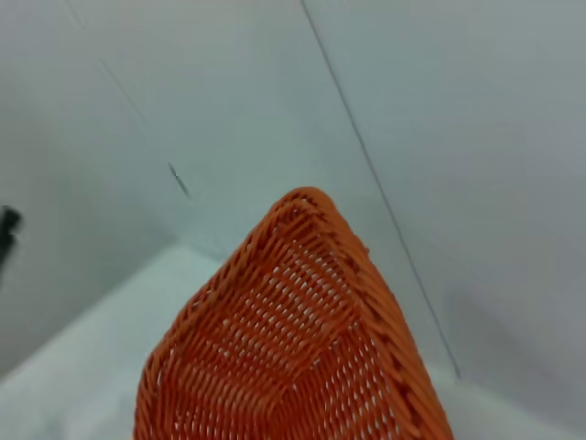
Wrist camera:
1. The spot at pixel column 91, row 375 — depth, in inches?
29
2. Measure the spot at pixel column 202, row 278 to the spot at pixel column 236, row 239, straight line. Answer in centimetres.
17
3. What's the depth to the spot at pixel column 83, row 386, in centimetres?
72
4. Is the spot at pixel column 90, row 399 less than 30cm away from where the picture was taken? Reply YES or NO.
NO.
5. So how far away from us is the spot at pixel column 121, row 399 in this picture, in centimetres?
66
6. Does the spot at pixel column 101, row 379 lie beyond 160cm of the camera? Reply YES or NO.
NO.
